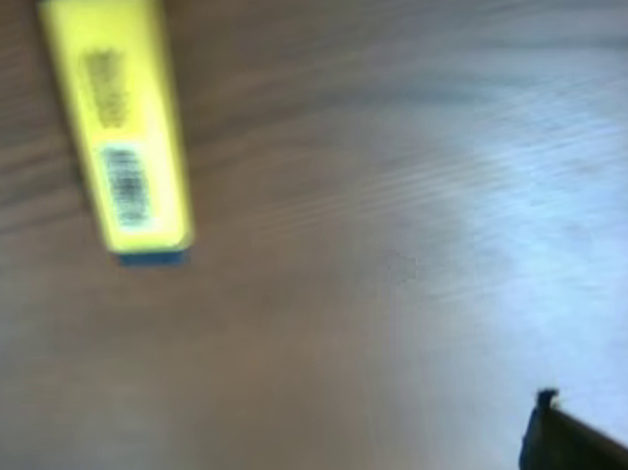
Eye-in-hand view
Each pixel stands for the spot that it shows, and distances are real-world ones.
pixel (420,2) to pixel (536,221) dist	0.085 meters.
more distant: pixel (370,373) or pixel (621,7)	Pixel (370,373).
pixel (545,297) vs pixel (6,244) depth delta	0.038 meters.
